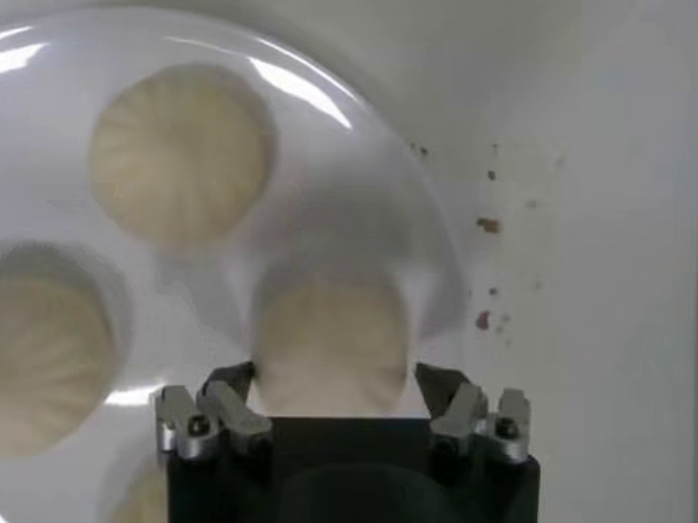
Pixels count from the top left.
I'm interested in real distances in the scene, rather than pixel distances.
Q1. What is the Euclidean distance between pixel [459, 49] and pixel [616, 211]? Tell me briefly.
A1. 138mm

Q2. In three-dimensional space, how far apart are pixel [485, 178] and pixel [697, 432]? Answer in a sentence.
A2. My estimate is 216mm.

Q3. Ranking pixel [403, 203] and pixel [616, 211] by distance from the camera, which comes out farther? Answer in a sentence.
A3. Pixel [616, 211] is the more distant one.

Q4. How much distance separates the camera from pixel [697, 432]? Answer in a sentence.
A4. I'd estimate 311mm.

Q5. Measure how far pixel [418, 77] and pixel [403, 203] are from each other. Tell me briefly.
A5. Just about 76mm.

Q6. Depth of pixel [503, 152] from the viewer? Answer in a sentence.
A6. I'd estimate 278mm.

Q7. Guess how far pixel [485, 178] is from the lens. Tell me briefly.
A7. Depth: 275mm.

